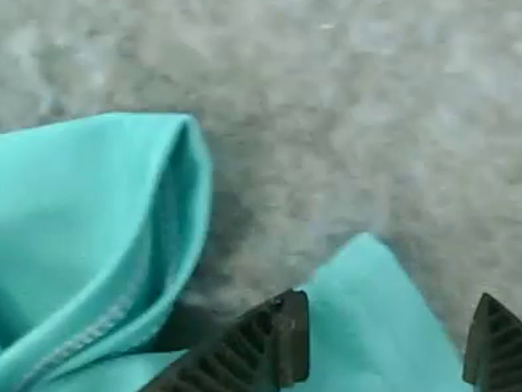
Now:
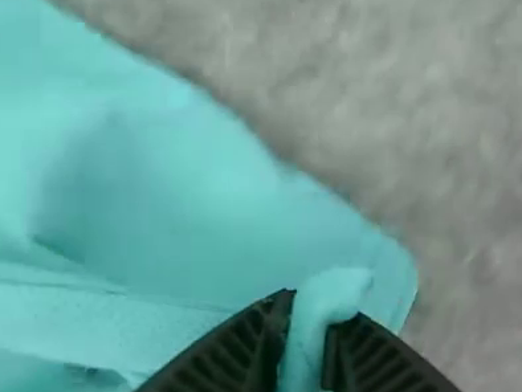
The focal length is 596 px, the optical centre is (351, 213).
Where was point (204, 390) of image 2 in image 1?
on the gripper
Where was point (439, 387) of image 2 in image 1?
on the gripper
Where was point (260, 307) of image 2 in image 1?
on the gripper
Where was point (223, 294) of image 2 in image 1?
out of view
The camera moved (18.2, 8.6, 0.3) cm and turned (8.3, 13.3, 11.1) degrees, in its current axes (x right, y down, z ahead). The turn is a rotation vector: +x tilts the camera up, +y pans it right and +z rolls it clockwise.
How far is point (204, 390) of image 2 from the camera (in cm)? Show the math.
Match in image 1: it moves with the camera, so can't triangulate
Depth by eye ≈ 9.9 cm
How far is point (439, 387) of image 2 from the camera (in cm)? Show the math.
Match in image 1: it moves with the camera, so can't triangulate
Depth by eye ≈ 10.1 cm
